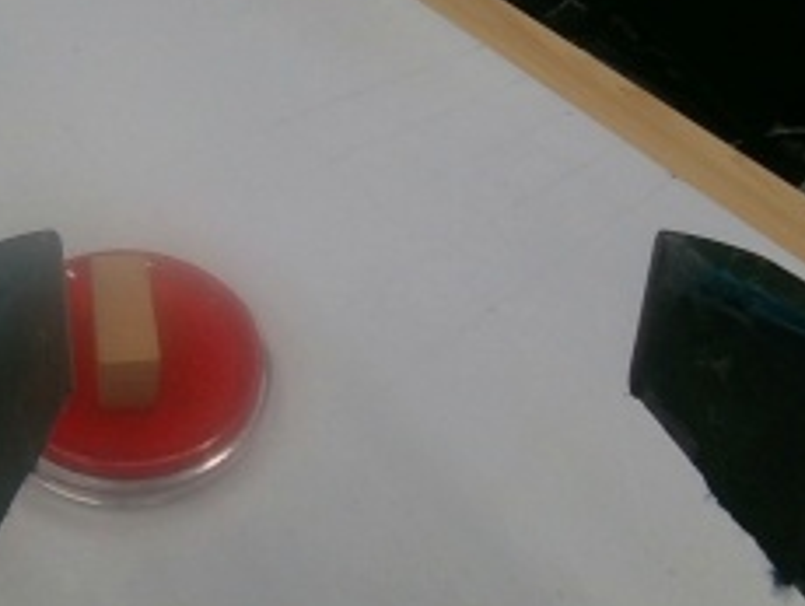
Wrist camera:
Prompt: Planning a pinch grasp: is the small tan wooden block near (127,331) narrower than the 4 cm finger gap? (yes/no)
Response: yes

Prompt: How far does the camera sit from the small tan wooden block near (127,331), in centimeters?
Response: 18.9 cm

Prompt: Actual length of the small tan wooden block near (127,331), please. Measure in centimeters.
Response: 4.0 cm

